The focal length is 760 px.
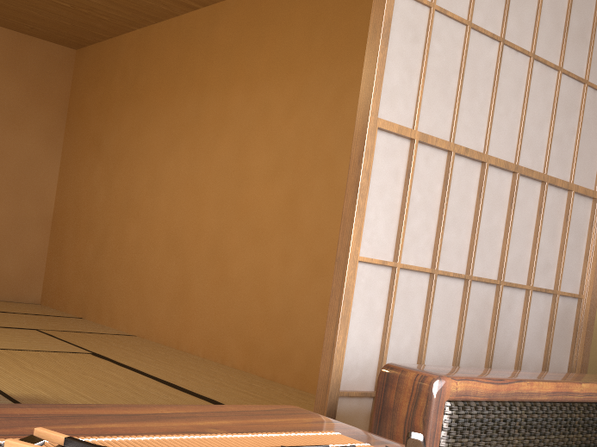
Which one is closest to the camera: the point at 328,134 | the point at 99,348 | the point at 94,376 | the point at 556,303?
the point at 556,303

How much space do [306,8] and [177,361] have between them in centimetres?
233

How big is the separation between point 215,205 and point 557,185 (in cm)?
334

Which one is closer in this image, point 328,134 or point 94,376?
point 94,376

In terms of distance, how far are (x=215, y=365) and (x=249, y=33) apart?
7.32 feet

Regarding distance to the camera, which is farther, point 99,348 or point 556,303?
point 99,348

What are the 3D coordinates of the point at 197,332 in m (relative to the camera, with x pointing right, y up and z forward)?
(-0.69, -0.75, 5.16)

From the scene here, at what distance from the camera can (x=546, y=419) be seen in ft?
4.54

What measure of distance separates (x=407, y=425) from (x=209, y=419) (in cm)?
56

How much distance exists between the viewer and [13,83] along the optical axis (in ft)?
23.0

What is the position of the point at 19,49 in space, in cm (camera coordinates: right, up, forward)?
(-259, 162, 705)

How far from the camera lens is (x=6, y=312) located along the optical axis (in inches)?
239

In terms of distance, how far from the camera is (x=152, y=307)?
5.66 meters

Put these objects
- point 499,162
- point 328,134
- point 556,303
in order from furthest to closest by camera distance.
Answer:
point 328,134, point 556,303, point 499,162

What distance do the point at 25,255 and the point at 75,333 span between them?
2.12 meters

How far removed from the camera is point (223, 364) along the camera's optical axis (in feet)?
16.0

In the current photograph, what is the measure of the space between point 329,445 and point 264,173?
4.22 meters

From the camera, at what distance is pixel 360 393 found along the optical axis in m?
1.68

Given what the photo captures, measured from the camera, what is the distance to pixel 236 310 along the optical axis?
4.87 m

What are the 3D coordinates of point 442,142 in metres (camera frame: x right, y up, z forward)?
(0.33, 0.19, 1.81)

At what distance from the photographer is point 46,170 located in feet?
23.8

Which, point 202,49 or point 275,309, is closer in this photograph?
point 275,309

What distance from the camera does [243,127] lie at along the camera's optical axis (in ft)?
16.8
